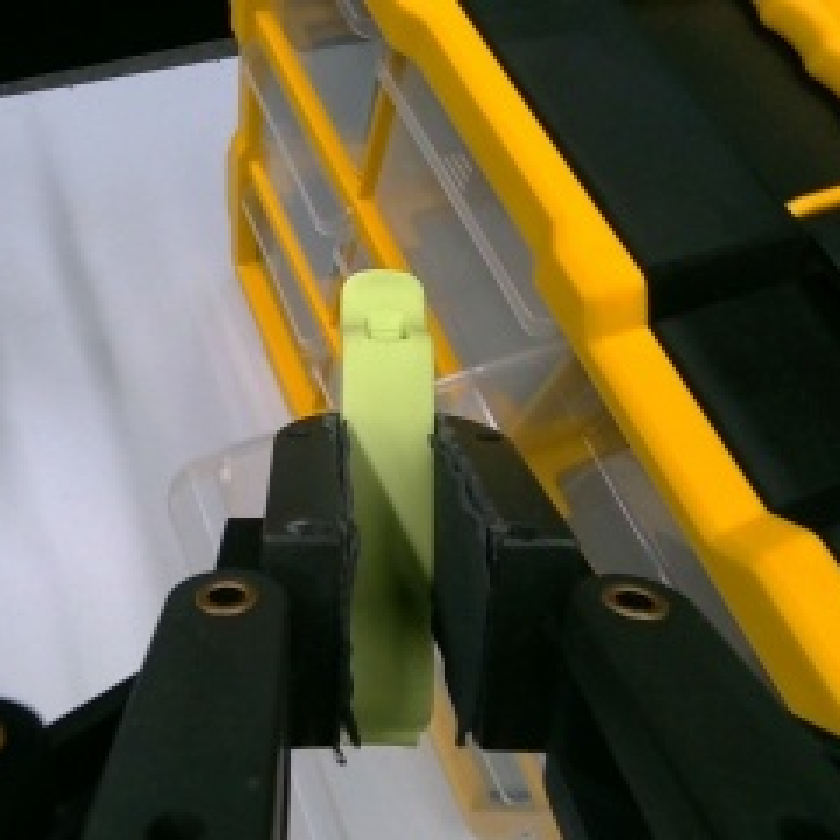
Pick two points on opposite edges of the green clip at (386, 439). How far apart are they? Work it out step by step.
Physical size ≈ 5.5 cm
Edges: (386, 271), (386, 743)
Size in the image = 743 - 271 = 472 px
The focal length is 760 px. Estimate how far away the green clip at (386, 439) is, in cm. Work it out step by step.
Depth = focal length × physical size / size in the image = 760 × 5.5 / 472 = 8.9 cm
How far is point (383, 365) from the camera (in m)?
0.09
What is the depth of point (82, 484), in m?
0.47
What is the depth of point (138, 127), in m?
0.60
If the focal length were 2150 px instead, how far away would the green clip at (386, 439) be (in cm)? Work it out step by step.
Depth = focal length × physical size / size in the image = 2150 × 5.5 / 472 = 25.1 cm
